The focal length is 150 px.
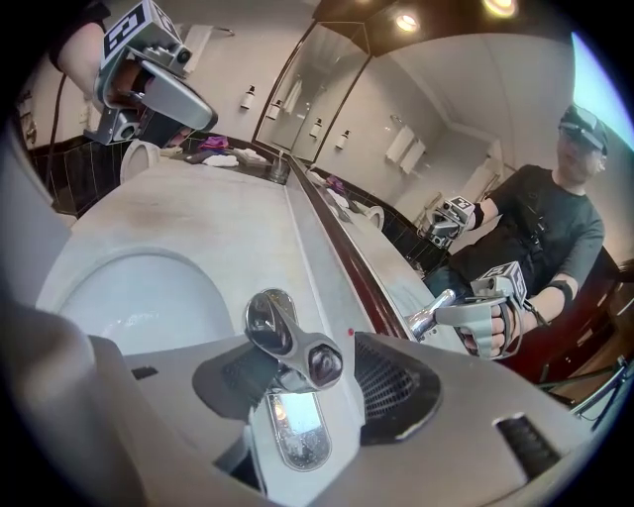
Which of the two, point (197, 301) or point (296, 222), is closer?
point (197, 301)

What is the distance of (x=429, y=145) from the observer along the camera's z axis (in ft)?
3.704

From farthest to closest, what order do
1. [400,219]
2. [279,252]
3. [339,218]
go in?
[400,219]
[279,252]
[339,218]

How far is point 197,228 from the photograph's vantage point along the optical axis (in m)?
0.276

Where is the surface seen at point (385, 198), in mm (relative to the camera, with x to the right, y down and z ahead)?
(770, -658, 1565)

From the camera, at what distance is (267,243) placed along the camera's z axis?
348 millimetres

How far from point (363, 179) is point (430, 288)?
1.180m

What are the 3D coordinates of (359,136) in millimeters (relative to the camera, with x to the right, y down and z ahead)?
(342, -1013, 1041)

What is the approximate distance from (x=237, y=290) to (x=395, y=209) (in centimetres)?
187.3

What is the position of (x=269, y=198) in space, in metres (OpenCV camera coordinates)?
(-0.187, -0.221, 0.539)

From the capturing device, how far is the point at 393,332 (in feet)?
0.474

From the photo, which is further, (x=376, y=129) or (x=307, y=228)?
(x=376, y=129)

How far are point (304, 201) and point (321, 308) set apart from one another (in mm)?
313

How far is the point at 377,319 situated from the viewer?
0.162 metres

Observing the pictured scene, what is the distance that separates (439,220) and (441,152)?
5.288 ft

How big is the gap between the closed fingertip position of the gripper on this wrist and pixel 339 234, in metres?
0.183

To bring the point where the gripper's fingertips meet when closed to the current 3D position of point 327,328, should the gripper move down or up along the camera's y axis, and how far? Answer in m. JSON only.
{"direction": "down", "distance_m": 0.073}

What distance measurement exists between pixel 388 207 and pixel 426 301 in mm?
1411

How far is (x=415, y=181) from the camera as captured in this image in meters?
1.409

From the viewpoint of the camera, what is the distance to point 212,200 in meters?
0.369

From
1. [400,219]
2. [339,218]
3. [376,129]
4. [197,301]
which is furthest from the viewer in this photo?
[400,219]

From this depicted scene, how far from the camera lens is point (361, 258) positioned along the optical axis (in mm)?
210

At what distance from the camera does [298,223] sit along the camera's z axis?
44.8 centimetres

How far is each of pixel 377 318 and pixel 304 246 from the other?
0.873 ft

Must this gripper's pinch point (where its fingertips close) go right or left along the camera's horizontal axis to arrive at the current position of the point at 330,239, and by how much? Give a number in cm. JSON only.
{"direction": "right", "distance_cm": 2.9}

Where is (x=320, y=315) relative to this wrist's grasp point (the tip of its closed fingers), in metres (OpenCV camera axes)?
(0.011, 0.056, 0.156)

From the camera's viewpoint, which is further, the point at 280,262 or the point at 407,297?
the point at 407,297
